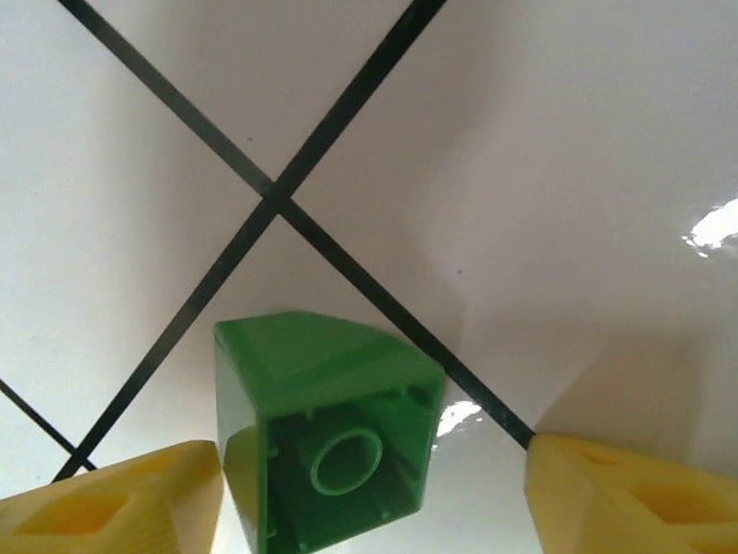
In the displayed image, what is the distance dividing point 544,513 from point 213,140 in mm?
89

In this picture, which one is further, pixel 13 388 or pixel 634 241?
pixel 13 388

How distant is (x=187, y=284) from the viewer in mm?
97

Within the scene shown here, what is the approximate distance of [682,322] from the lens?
74 millimetres

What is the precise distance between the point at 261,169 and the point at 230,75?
16 millimetres

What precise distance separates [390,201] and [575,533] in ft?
0.194

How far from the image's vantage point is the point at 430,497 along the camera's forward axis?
98 mm

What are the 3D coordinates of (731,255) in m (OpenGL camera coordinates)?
(0.052, 0.003, -0.069)

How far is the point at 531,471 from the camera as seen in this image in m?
0.091

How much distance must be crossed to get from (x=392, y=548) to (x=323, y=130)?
9.0 centimetres

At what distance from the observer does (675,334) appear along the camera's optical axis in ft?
0.244

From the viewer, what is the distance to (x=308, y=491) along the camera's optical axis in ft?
0.252

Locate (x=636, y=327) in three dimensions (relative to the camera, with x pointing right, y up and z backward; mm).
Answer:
(42, -8, -76)

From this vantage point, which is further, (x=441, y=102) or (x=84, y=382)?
(x=84, y=382)

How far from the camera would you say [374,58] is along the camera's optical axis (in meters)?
0.074

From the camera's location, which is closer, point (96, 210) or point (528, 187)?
point (528, 187)

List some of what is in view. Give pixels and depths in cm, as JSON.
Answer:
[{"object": "blocky green lego", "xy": [321, 405], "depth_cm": 6.9}, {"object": "glossy tiled table", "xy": [545, 136], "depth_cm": 7.1}]

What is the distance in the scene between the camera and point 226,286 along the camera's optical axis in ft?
0.310
